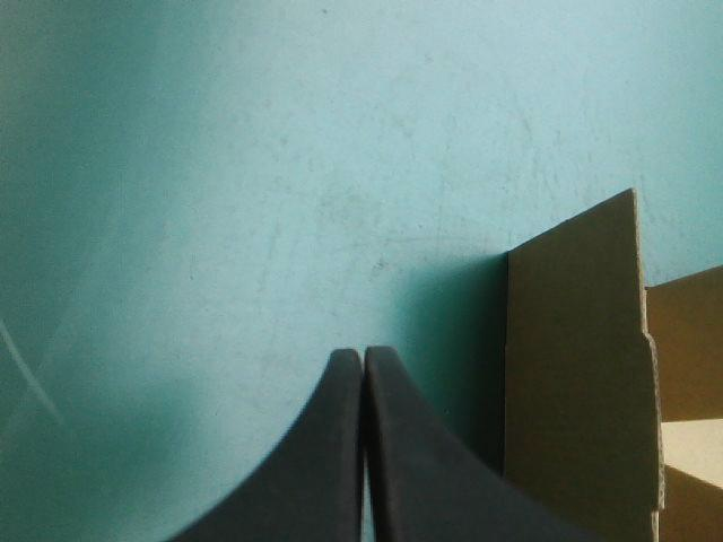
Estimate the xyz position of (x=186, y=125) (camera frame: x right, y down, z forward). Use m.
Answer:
(-0.081, -0.056, 0.267)

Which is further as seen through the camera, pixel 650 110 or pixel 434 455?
pixel 650 110

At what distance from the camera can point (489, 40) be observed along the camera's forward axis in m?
0.371

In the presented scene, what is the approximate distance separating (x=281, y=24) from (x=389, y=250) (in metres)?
0.136

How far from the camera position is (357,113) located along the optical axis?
1.021ft

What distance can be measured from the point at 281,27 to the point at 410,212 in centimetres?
12.3

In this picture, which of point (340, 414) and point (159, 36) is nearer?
point (340, 414)

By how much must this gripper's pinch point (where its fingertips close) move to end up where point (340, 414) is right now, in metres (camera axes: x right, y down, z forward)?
(-0.004, -0.004, -0.032)

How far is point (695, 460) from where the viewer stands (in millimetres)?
336

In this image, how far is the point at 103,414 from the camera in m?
0.222

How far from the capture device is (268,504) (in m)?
0.066

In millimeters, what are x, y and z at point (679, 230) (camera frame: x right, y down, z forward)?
(231, -9, 404)

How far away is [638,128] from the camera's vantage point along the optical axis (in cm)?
41.5

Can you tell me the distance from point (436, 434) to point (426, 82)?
11.26 inches

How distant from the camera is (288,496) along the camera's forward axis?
6.8 centimetres

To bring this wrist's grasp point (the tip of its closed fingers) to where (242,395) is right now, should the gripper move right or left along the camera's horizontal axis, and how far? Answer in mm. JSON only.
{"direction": "left", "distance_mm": 52}

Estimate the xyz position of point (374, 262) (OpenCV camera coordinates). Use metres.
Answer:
(0.009, 0.010, 0.292)

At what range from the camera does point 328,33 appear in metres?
0.316

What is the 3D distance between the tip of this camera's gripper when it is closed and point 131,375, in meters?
0.146

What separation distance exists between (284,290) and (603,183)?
24.2 cm

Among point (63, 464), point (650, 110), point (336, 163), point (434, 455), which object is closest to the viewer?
point (434, 455)

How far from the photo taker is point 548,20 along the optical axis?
0.402m

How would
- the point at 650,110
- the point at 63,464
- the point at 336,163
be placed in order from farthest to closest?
the point at 650,110, the point at 336,163, the point at 63,464

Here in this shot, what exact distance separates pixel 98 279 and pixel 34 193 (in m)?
0.044

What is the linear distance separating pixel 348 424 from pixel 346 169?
223 millimetres

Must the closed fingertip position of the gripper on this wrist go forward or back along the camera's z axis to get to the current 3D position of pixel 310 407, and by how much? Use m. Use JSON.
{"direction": "back", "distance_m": 0.028}
